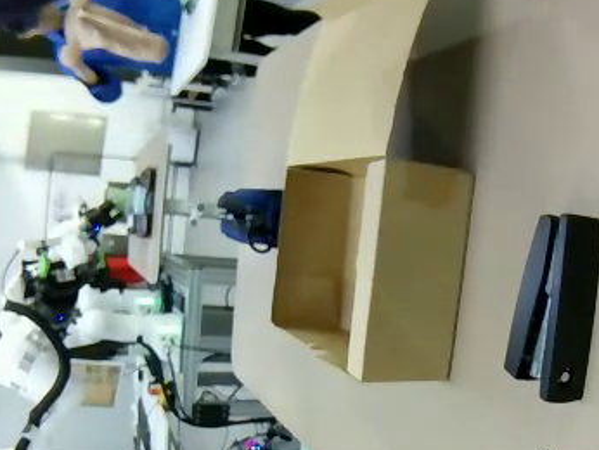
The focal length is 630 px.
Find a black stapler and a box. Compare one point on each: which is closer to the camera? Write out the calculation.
Black stapler: at (556, 300), depth ≈ 38.4 cm
Box: at (376, 222), depth ≈ 49.1 cm
Comparison: 38.4 < 49.1
Answer: black stapler
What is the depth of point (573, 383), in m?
0.394
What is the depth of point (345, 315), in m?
0.740
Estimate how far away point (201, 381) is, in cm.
250.9
